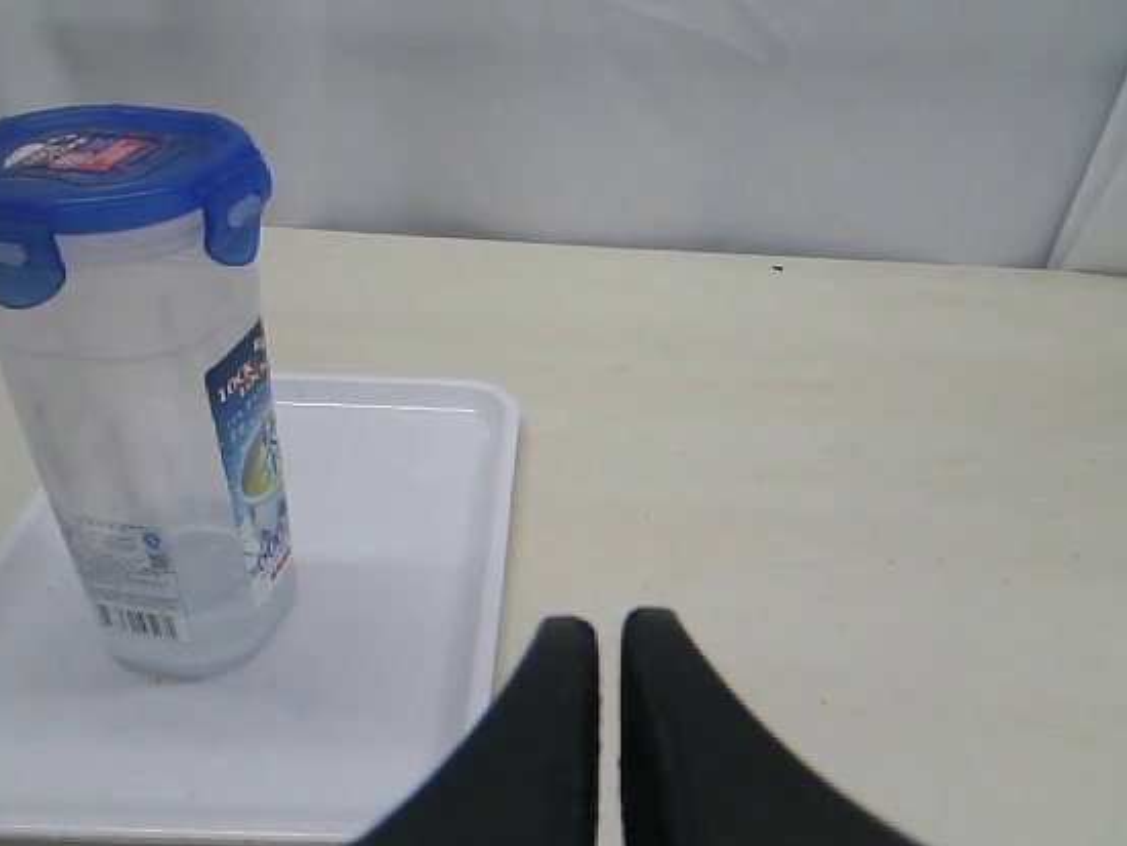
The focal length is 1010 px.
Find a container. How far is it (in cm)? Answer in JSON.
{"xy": [101, 226], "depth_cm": 25.9}
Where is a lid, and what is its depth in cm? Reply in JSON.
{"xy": [19, 183], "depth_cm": 26.3}
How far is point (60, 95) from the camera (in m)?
0.68
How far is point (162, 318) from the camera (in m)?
0.28
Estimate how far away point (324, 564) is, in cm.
41.1
